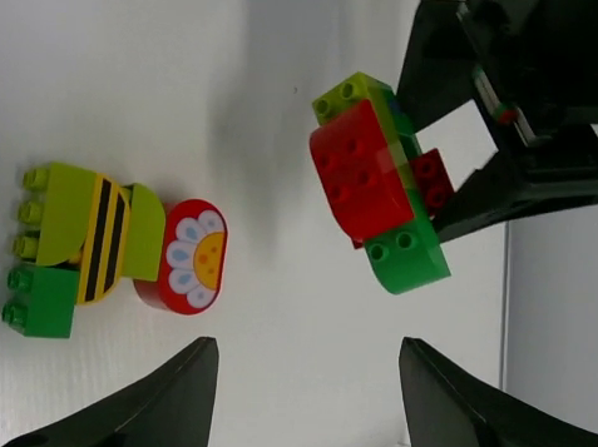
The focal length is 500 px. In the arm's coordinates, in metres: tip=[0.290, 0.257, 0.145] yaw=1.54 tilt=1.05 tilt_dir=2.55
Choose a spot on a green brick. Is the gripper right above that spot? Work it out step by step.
Green brick: pixel (38, 311)
Going straight down, the gripper lands at: (104, 311)
Error right in the picture ≈ -0.040 m
Error up in the picture ≈ 0.005 m
Picture right, in the arm's axes = (cos(yaw), sin(yaw)) = (cos(1.54), sin(1.54)) = (0.031, 1.000)
Picture up, in the arm's axes = (-sin(yaw), cos(yaw)) = (-1.000, 0.031)
Move = error right * picture right + error up * picture up = -0.040 * (0.031, 1.000) + 0.005 * (-1.000, 0.031) = (-0.006, -0.040) m
Goal = tip + move = (0.290, 0.257) + (-0.006, -0.040) = (0.284, 0.217) m
Distance to move = sqrt((-0.006)^2 + (-0.040)^2) = 0.040 m
Lined up (within 0.02 m)? 0.040 >= 0.02, so no
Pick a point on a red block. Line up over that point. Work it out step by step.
Red block: pixel (355, 167)
Going straight down, the gripper lands at: (104, 311)
Error right in the picture ≈ 0.071 m
Error up in the picture ≈ 0.070 m
Picture right, in the arm's axes = (cos(yaw), sin(yaw)) = (cos(1.54), sin(1.54)) = (0.031, 1.000)
Picture up, in the arm's axes = (-sin(yaw), cos(yaw)) = (-1.000, 0.031)
Move = error right * picture right + error up * picture up = 0.071 * (0.031, 1.000) + 0.070 * (-1.000, 0.031) = (-0.068, 0.073) m
Goal = tip + move = (0.290, 0.257) + (-0.068, 0.073) = (0.222, 0.330) m
Distance to move = sqrt((-0.068)^2 + 0.073^2) = 0.100 m
Lined up already (within 0.02 m)? 0.100 >= 0.02, so no
